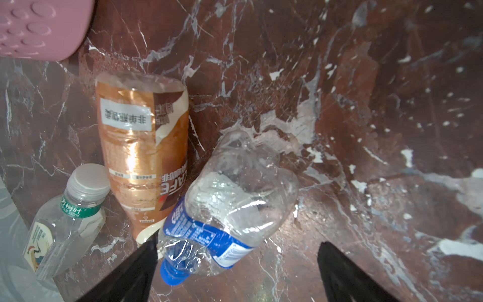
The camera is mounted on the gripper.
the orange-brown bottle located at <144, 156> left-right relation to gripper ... left
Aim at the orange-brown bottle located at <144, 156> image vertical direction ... up
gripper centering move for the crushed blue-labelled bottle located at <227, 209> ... 0.4 centimetres to the left, 2.0 centimetres up
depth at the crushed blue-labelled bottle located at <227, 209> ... 9.3 centimetres
